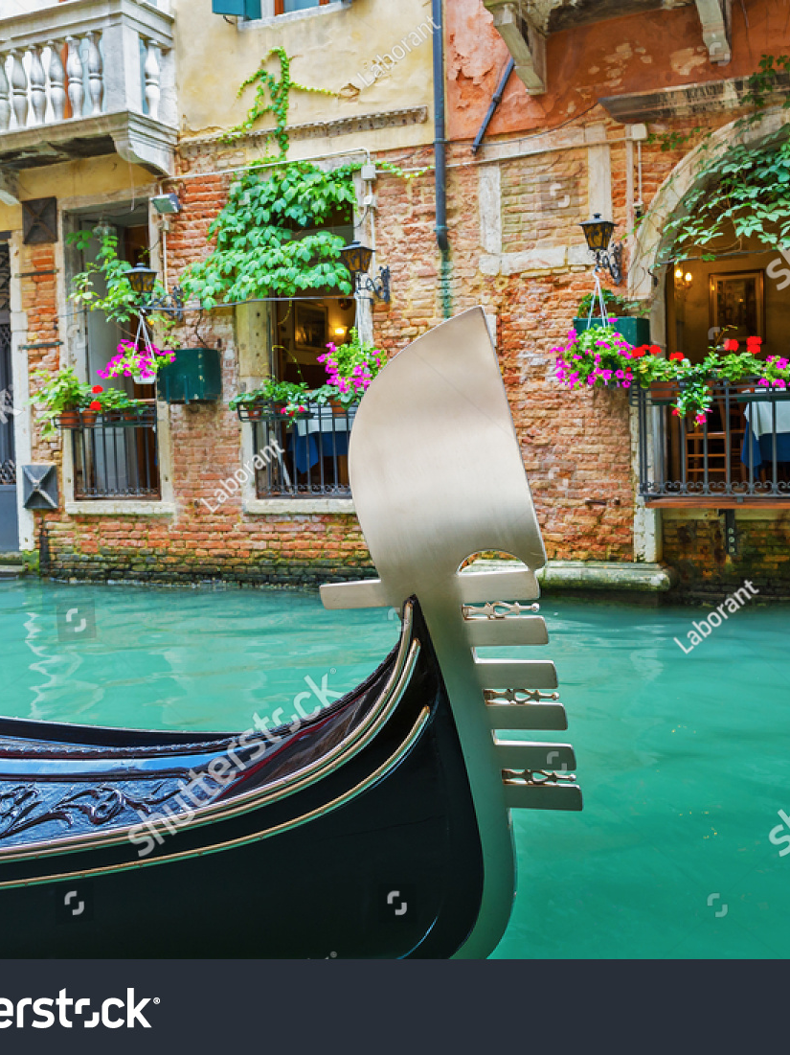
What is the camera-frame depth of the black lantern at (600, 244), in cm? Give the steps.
Edge pixels: (594, 214), (620, 284)
Actual span across the line of sight: about 41.0 cm
Apparent span = sqrt((620 - 594)^2 + (284 - 214)^2) = 75 px
Focal length: about 1020 px
Depth = focal length * actual span / apparent span = 1020 * 41.0 / 75 = 557.6 cm
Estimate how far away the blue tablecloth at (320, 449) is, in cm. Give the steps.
Edge pixels: (292, 454), (348, 448)
Actual span across the line of sight: about 37.5 cm
Apparent span = sqrt((348 - 292)^2 + (454 - 448)^2) = 56 px
Depth = focal length * actual span / apparent span = 1020 * 37.5 / 56 = 683.0 cm
